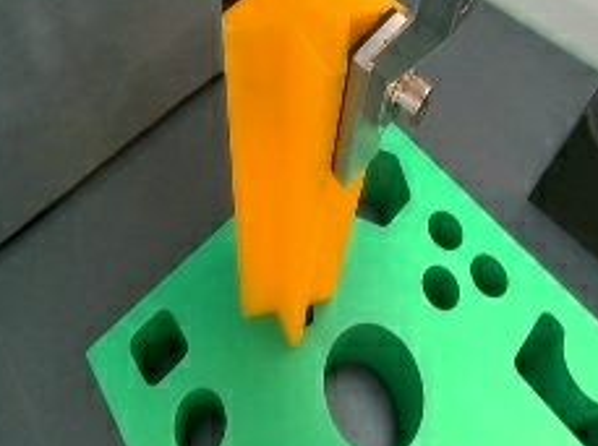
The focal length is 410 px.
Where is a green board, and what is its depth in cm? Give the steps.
Location: (494, 379)
Edges: (121, 320), (596, 320)
Apparent size = 596 - 121 = 475 px
Physical size: about 27.3 cm
Depth = focal length * physical size / apparent size = 410 * 27.3 / 475 = 23.6 cm
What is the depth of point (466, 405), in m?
0.212
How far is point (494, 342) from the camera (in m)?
0.227
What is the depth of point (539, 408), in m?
0.211
